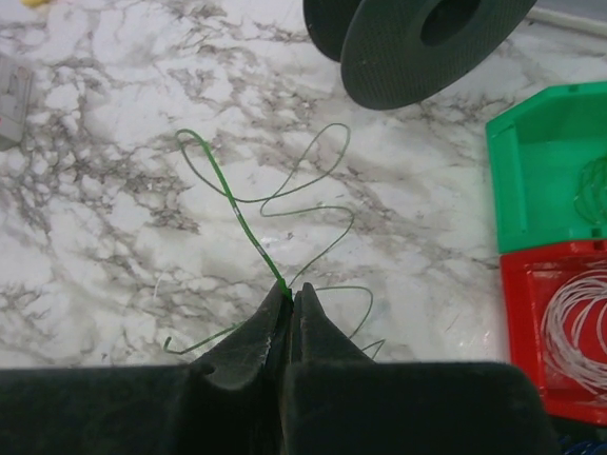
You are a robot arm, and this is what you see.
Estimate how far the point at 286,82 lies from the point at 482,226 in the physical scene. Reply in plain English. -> Straight-line distance, the point at 482,226 to the point at 286,82: 265 millimetres.
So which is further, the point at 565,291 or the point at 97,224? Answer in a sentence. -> Of the two, the point at 565,291 and the point at 97,224, the farther is the point at 97,224.
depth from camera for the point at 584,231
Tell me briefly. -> The point at 584,231 is at a depth of 283 millimetres.
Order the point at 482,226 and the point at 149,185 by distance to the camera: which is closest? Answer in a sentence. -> Between the point at 482,226 and the point at 149,185, the one more in the foreground is the point at 482,226.
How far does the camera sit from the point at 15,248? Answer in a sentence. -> The point at 15,248 lies at roughly 523 millimetres from the camera.
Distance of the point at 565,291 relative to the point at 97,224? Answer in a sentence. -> Between the point at 97,224 and the point at 565,291, the distance is 494 millimetres.
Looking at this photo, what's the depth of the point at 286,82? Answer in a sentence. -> The distance from the camera to the point at 286,82 is 473 millimetres.
